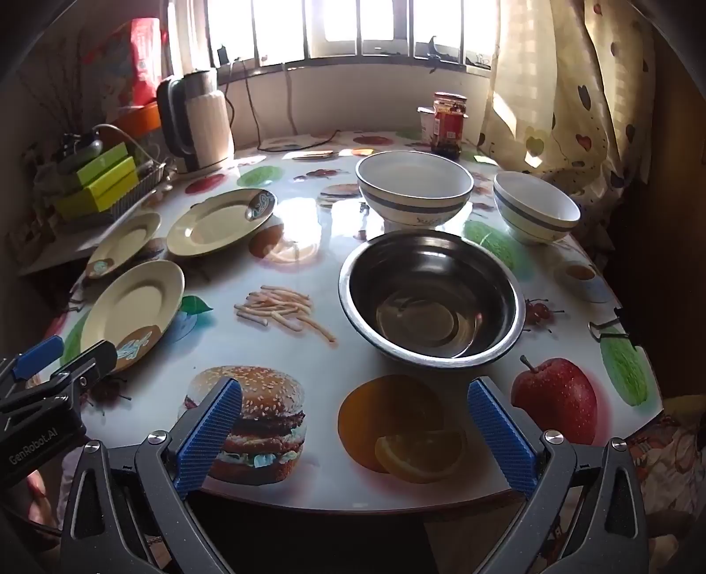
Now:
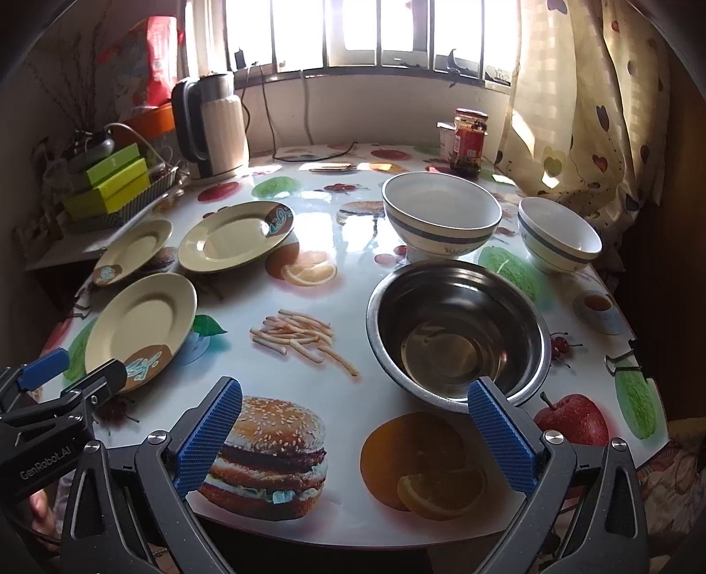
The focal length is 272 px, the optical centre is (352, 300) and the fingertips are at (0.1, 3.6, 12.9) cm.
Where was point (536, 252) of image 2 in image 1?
[514, 223]
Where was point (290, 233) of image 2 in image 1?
[271, 215]
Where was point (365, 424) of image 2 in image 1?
[342, 386]
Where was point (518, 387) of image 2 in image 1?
[493, 344]
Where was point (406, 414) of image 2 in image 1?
[383, 376]
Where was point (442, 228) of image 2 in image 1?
[413, 198]
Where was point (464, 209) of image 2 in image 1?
[435, 181]
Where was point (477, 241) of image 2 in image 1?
[449, 211]
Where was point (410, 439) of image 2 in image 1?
[387, 401]
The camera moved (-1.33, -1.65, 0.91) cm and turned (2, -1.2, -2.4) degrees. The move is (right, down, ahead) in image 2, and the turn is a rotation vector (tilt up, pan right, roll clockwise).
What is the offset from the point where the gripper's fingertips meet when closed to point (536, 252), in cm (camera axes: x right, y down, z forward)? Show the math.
In image 1: (514, 223)
Lens distortion: too large to triangulate
Depth by eye ≈ 23.2 cm
Right of the camera ≈ 19.1 cm
Down from the camera ≈ -4.9 cm
From the fingertips = (right, down, depth) - fingertips = (19.1, -4.9, 23.2) - (0.1, 3.6, 12.9) = (19.0, -8.5, 10.3) cm
Would closing now pinch that exact spot? no
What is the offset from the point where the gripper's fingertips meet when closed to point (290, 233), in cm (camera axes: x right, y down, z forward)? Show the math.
In image 1: (271, 215)
Lens distortion: too large to triangulate
Depth by eye ≈ 27.5 cm
Right of the camera ≈ -6.6 cm
Down from the camera ≈ -7.1 cm
From the fingertips = (right, down, depth) - fingertips = (-6.6, -7.1, 27.5) - (0.1, 3.6, 12.9) = (-6.7, -10.7, 14.6) cm
Would closing now pinch that exact spot? no
